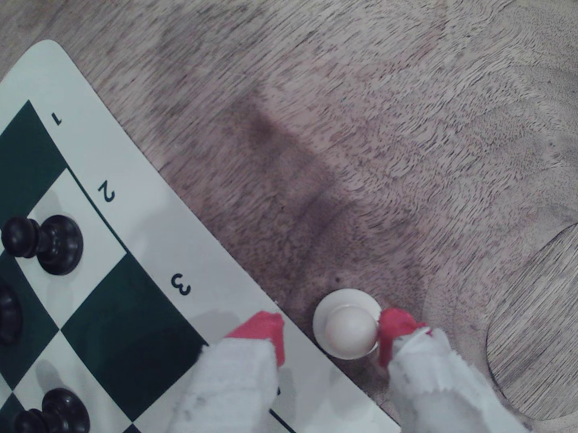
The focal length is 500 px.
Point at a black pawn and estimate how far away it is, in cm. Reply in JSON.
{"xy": [51, 241], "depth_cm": 12.3}
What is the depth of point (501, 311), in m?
0.131
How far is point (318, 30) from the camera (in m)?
0.142
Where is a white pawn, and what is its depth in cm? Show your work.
Position in the image: (348, 310)
Opposite edges: (341, 358), (350, 288)
Apparent size = √((350 − 341)² + (358 − 288)²) = 71 px
Real size ≈ 1.9 cm
Distance from the camera = focal length × real size ÷ apparent size = 500 × 1.9 ÷ 71 = 13.4 cm
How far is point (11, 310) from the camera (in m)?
0.126
